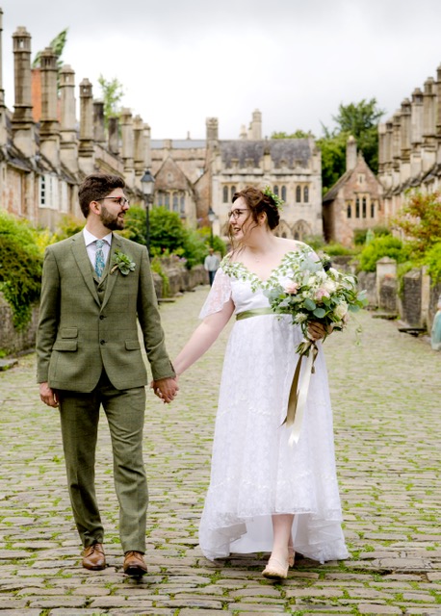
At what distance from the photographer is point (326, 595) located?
496cm

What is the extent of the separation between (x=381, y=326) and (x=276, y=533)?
70.6ft

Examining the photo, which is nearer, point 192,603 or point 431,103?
point 192,603

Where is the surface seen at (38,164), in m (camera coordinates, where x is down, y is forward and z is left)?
(-6.68, 50.66, 8.43)

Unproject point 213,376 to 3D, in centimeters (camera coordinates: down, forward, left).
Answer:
(101, 1600, 11)

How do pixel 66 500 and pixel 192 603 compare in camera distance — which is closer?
pixel 192 603

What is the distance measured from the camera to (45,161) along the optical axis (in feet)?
173

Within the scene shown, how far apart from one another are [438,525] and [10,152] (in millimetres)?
42366

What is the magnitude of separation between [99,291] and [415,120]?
72.2 metres

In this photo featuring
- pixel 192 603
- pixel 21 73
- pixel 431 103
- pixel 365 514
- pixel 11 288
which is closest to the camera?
pixel 192 603

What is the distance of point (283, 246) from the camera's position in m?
5.85

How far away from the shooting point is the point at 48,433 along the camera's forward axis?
10500mm

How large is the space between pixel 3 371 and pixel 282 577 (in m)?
11.7

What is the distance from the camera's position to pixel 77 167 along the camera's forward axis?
58.5 meters

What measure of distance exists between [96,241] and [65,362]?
637mm

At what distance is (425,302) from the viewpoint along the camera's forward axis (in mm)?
24266

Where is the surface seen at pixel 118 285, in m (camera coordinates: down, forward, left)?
(-0.11, 5.40, 0.50)

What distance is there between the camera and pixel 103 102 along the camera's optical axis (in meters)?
72.9

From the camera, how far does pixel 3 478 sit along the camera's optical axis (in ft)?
26.7

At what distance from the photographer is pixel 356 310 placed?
5801mm

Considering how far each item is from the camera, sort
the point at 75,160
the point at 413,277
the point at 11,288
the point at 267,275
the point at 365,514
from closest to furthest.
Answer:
the point at 267,275
the point at 365,514
the point at 11,288
the point at 413,277
the point at 75,160

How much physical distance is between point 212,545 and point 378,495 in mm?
2157

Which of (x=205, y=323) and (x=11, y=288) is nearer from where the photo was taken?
(x=205, y=323)
